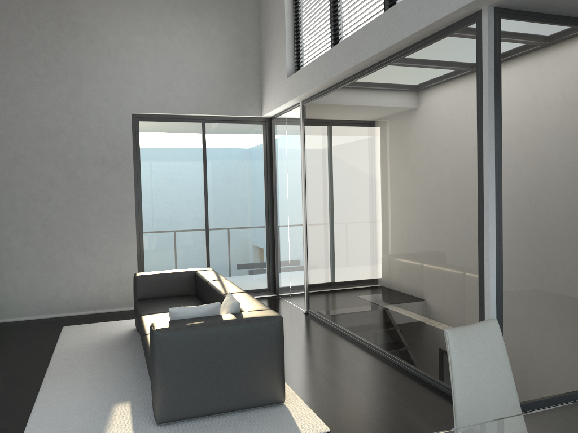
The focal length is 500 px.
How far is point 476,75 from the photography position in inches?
131

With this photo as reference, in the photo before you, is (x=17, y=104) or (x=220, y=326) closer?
(x=220, y=326)

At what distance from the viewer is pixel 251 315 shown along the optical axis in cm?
358

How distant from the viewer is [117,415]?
3514 millimetres

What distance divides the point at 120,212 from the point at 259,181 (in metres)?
2.06

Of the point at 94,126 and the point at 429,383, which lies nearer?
the point at 429,383

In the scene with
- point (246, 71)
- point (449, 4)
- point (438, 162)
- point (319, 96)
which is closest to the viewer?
point (449, 4)

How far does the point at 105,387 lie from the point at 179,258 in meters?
3.24

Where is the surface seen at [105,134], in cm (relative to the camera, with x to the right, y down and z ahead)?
(-246, -110, 671)

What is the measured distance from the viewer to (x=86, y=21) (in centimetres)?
659

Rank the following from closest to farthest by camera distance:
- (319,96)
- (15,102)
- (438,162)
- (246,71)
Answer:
(438,162), (319,96), (15,102), (246,71)

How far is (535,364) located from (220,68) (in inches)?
220

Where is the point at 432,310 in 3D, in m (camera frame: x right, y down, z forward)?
(1.12, 0.73, 3.89)

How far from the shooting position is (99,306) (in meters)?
6.76

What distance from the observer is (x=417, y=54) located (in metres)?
3.95

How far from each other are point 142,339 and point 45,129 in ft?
11.8

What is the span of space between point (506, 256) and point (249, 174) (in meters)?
4.76

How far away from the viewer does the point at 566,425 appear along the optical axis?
5.44 ft

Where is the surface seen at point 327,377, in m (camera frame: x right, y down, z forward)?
(0.32, 1.34, 4.16)

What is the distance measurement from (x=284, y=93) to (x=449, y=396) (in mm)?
4208

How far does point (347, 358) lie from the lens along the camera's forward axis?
461 cm

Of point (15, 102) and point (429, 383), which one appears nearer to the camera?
point (429, 383)

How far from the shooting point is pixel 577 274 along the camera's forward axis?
3.54m
